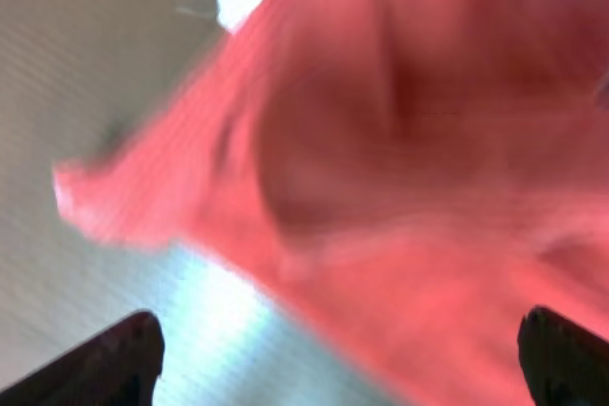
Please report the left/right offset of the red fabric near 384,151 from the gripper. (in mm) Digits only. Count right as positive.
17

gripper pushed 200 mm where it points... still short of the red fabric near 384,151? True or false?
false

